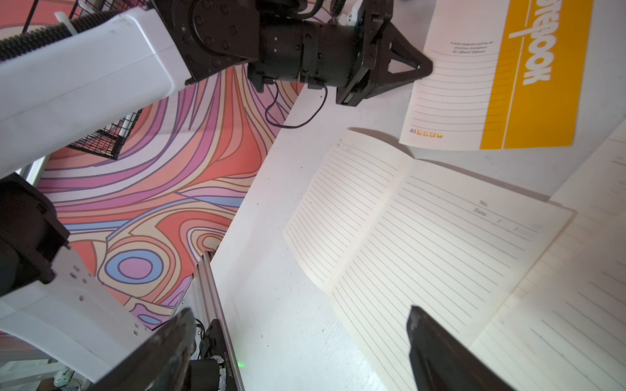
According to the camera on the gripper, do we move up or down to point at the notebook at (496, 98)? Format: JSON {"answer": "up"}
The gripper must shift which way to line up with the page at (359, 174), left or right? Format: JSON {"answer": "right"}
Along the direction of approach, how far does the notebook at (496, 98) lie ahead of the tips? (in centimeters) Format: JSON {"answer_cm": 18.7}
